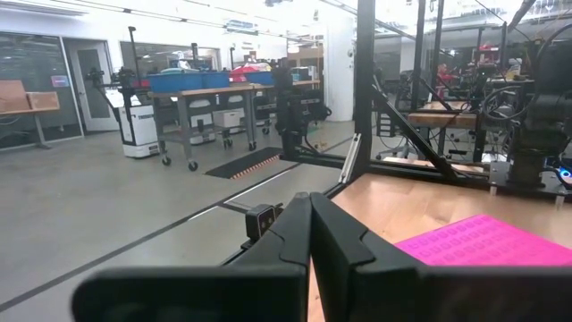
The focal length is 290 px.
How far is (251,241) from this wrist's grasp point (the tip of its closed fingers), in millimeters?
376

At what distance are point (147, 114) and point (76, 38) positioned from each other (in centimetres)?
227.4

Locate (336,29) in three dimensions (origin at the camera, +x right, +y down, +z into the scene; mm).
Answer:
(914, -2329, 5155)

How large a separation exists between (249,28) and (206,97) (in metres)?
2.429

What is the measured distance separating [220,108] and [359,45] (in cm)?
383.1

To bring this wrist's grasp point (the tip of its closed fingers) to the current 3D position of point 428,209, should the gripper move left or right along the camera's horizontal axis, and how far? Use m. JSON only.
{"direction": "right", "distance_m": 0.271}

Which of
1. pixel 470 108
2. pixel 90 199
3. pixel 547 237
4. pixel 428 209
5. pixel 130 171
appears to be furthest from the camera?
pixel 130 171

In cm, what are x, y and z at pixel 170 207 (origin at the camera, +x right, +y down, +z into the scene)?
(-108.9, 44.1, 273.3)

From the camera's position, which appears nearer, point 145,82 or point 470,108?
point 470,108

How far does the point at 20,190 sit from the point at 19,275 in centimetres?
212.1

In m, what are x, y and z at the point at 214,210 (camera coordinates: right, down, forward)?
(-0.622, 0.443, 2.557)

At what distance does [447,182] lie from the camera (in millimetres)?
693

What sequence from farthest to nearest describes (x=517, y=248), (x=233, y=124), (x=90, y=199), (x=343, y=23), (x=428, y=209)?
(x=343, y=23) > (x=233, y=124) > (x=90, y=199) > (x=428, y=209) > (x=517, y=248)

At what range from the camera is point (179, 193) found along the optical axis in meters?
3.048

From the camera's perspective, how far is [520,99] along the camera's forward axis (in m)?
0.564

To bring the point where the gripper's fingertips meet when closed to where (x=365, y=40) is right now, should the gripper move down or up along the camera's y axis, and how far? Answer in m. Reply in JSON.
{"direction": "up", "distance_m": 0.315}

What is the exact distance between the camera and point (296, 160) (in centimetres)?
92.9

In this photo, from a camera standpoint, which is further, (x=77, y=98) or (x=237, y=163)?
(x=77, y=98)

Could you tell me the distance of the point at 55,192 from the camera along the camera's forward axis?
3.251m

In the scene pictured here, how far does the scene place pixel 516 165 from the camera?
60.8cm

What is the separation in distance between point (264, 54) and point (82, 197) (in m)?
4.274

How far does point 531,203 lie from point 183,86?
3.658m

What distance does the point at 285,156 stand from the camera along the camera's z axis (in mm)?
949

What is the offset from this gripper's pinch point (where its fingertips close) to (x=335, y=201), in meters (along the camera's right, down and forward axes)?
(0.098, 0.070, 0.516)

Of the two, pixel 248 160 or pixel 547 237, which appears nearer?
pixel 547 237

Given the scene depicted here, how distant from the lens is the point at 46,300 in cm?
156.6

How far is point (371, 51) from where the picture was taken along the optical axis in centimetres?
71.7
